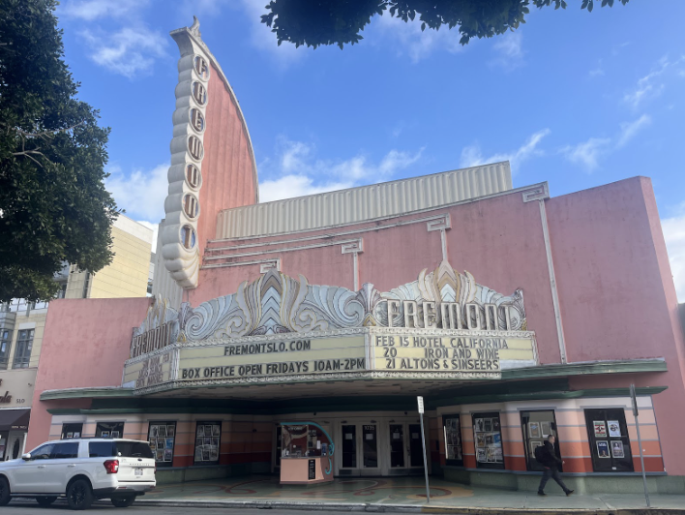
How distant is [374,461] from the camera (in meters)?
19.3

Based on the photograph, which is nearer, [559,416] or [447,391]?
[559,416]

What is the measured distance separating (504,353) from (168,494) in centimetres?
1010

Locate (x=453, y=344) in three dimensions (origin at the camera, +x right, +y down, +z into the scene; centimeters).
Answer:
(284, 222, 1422)

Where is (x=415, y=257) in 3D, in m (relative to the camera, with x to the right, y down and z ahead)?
(2.51, 0.02, 19.03)

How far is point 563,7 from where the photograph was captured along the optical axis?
7.81m

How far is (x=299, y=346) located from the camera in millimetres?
14055

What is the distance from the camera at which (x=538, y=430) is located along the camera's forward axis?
14.7 meters

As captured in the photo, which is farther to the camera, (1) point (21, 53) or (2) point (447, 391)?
(2) point (447, 391)

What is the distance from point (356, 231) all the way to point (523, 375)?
815 cm

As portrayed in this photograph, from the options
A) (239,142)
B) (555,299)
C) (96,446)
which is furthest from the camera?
(239,142)

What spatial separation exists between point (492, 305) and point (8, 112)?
42.3 feet

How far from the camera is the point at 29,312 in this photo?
30.7 m

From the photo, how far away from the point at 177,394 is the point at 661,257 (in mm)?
14723

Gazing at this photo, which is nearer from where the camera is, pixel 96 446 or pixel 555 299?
pixel 96 446

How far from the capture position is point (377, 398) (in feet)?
62.8

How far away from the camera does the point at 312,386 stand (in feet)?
51.2

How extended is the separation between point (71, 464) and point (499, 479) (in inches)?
433

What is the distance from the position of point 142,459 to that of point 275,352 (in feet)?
13.3

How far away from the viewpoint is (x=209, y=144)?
22.7 metres

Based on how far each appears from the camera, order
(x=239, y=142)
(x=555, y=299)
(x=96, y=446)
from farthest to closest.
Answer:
(x=239, y=142), (x=555, y=299), (x=96, y=446)

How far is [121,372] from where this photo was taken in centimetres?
2127

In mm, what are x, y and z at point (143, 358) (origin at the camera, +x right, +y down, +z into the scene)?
(-6228, 3167, 17375)
